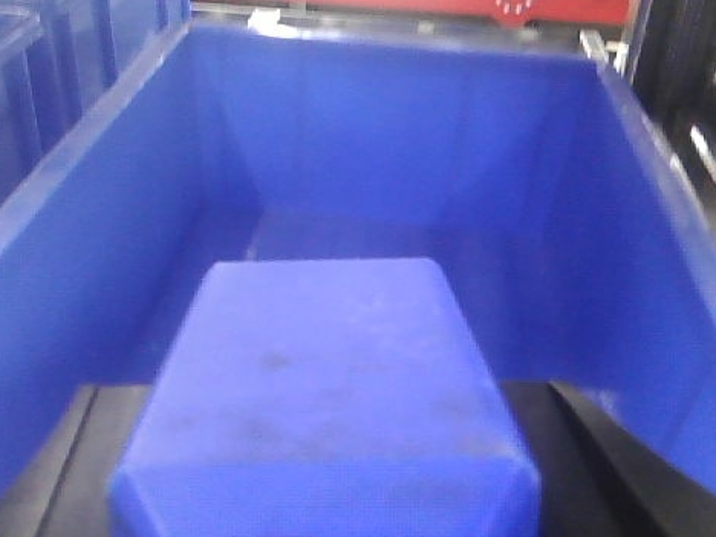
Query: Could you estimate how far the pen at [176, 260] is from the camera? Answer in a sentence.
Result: There isn't a pen in this view.
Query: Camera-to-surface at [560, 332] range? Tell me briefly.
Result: 0.583 m, roughly.
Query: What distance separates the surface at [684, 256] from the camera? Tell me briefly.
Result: Depth: 0.393 m.
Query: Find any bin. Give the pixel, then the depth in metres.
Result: [476, 147], 0.646 m
